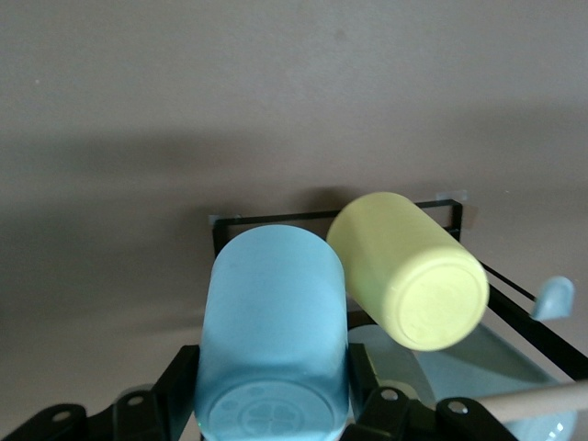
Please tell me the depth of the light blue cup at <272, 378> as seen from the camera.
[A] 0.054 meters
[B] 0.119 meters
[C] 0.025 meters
B
